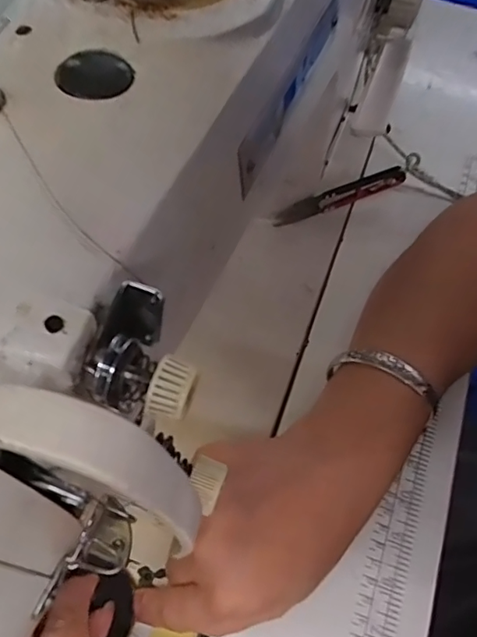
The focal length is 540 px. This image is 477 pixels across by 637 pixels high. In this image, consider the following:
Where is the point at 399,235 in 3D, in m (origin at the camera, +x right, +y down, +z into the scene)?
(0.124, -0.064, 0.414)

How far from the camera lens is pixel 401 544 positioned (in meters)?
0.308

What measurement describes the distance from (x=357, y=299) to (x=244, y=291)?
0.082 metres

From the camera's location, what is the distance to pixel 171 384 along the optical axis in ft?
0.398

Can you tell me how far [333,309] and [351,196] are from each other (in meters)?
0.093

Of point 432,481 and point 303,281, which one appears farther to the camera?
point 303,281

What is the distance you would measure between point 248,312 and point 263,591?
0.189 meters

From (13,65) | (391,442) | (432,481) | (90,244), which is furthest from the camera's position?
(432,481)

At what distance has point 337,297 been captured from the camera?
38.9 cm

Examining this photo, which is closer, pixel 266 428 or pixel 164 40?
pixel 164 40

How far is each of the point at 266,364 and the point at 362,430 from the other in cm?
10.0

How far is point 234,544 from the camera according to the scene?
231 mm

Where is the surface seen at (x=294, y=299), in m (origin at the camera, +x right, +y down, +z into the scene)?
(0.040, -0.013, 0.383)

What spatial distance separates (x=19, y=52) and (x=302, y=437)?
20.5cm

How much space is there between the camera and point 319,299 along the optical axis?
388 millimetres

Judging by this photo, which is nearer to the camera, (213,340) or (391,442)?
(391,442)

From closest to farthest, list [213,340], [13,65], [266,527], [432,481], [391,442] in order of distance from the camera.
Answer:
1. [13,65]
2. [266,527]
3. [391,442]
4. [432,481]
5. [213,340]

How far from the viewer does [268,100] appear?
195mm

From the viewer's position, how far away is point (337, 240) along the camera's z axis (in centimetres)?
41.7

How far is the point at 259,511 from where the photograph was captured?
0.241 meters

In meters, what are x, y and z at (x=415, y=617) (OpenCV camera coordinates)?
(0.096, 0.163, 0.290)

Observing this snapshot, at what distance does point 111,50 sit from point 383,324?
21.3 centimetres

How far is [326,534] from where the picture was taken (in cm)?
24.5
